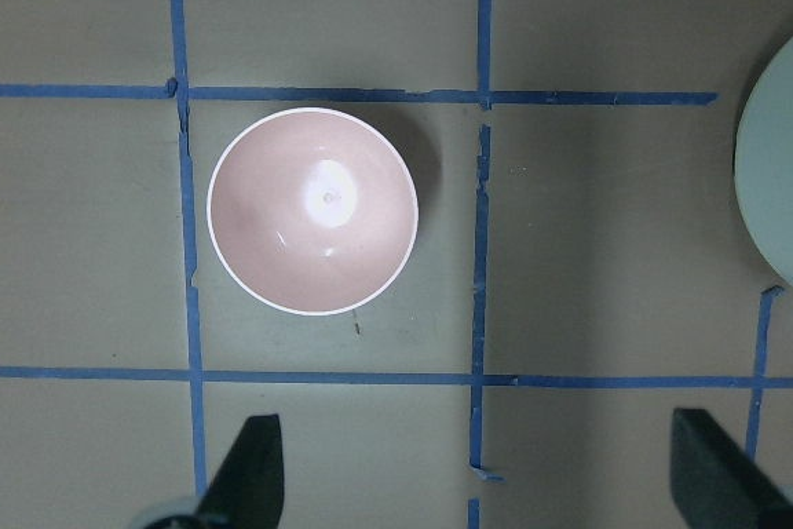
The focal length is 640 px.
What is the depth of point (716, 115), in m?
0.506
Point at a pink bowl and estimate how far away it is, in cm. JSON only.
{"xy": [313, 204], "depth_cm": 51.3}
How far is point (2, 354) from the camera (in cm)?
54.4
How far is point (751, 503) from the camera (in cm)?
11.0
